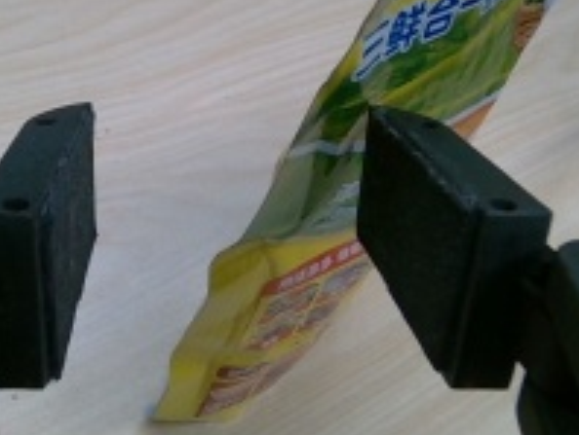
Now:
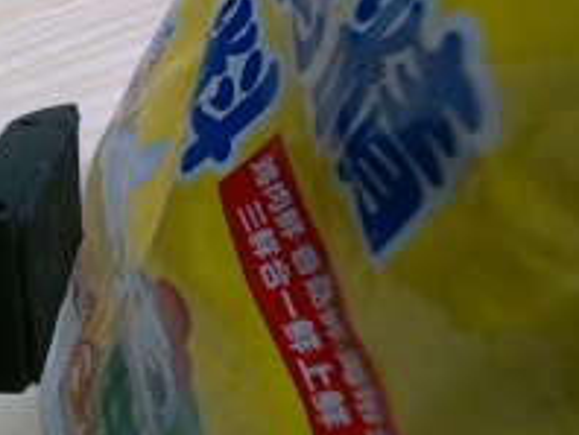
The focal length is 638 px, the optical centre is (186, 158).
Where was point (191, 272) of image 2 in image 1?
hidden
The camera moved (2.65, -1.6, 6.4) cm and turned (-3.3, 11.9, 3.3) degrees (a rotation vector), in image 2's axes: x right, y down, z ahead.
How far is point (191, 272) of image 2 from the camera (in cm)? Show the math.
Same point in image 1: hidden, so can't triangulate
Depth ≈ 8.0 cm
